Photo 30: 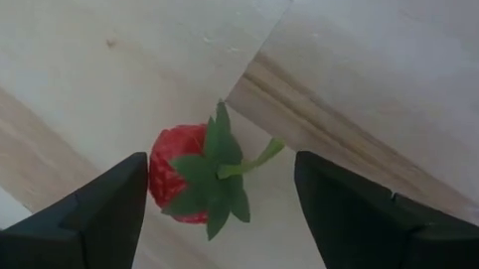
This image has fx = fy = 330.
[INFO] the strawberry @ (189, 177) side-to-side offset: 1.1cm left.
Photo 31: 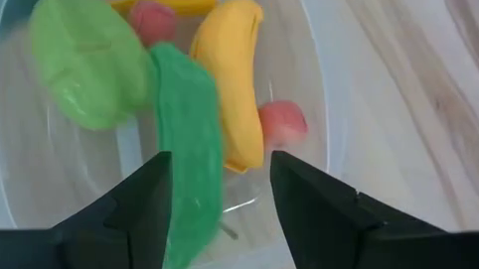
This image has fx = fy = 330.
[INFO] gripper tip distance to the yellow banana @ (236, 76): 6.7cm.
